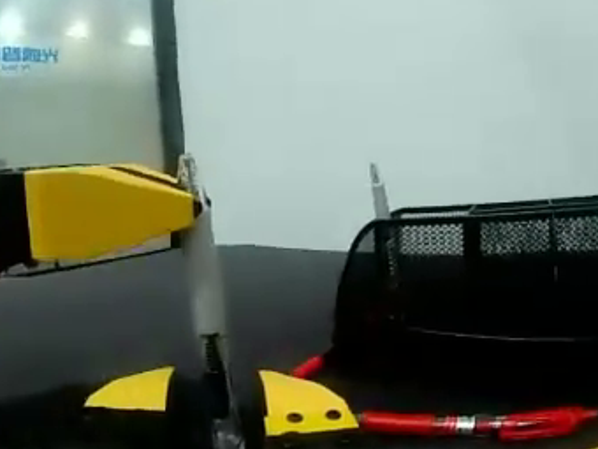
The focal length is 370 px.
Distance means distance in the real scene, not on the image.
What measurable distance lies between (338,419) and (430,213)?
0.881 ft

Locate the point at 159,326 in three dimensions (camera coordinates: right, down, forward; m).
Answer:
(-0.142, 0.109, 0.358)

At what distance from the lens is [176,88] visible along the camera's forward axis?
93.2cm

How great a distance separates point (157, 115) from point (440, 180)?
0.75 meters

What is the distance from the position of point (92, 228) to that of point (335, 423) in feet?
0.26

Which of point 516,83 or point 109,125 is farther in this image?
point 109,125

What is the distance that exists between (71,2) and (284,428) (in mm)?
1056

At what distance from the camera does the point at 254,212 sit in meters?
0.84

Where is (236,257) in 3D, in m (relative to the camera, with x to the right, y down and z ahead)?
(-0.123, 0.067, 0.729)

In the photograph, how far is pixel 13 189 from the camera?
0.08m

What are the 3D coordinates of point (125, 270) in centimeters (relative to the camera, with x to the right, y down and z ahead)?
(-34.3, 9.6, 68.3)

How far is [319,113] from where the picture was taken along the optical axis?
69.1 cm

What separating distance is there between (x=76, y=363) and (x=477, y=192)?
1.862 ft

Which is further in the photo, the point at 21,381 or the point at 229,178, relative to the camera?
the point at 229,178

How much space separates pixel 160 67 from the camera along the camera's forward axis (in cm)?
91.9

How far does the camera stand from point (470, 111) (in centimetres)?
51.9

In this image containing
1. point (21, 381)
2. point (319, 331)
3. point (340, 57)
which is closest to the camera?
point (21, 381)

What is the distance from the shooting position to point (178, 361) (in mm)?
273

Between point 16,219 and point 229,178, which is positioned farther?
point 229,178

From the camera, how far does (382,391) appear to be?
0.696 ft

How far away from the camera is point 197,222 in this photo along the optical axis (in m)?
0.11

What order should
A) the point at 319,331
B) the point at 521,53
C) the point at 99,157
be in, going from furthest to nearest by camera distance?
1. the point at 99,157
2. the point at 521,53
3. the point at 319,331

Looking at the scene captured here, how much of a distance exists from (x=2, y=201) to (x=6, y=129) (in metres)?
0.80
